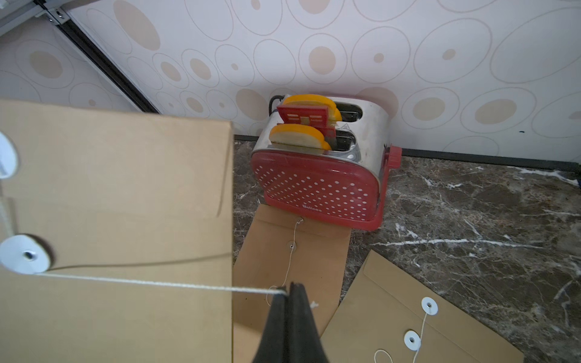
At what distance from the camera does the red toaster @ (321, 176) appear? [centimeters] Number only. 32.8
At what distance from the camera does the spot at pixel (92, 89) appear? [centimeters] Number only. 61.3
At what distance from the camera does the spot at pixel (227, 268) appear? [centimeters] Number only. 11.4
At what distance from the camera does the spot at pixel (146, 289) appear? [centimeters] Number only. 12.2
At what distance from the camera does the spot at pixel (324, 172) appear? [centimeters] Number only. 32.3
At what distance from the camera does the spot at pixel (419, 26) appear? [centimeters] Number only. 33.0
